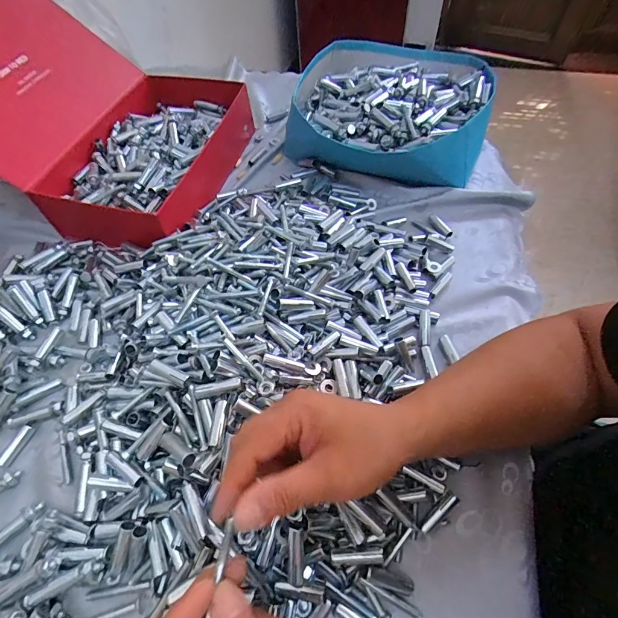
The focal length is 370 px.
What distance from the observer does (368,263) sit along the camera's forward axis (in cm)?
42.6

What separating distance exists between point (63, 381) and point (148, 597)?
0.224m

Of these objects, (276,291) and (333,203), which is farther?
(333,203)

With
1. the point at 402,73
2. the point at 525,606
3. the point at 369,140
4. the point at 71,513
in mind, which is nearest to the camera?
the point at 525,606

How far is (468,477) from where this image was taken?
0.323 m

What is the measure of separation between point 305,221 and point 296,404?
272 mm

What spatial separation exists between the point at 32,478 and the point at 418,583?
13.71 inches

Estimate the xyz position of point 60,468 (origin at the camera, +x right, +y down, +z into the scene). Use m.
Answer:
(-0.232, 0.149, 0.344)

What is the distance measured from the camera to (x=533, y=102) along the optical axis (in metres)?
2.004

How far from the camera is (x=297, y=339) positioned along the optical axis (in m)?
0.371

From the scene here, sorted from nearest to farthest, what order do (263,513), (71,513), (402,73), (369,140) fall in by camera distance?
(263,513) < (71,513) < (369,140) < (402,73)

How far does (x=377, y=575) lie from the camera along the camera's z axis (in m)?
0.276

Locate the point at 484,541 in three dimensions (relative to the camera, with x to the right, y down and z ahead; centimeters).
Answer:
(14.2, 18.7, 29.8)

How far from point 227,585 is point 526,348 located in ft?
0.921

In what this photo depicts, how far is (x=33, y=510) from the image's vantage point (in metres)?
0.314

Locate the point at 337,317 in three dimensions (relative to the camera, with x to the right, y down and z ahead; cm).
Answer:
(3.0, 0.9, 39.1)

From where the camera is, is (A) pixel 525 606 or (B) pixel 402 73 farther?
(B) pixel 402 73

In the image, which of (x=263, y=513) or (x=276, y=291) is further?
(x=276, y=291)

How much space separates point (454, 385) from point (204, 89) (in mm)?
574

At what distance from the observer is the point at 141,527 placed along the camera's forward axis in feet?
0.951

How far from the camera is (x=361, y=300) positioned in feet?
1.335

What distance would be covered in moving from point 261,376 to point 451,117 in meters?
0.432

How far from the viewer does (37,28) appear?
1.653 feet
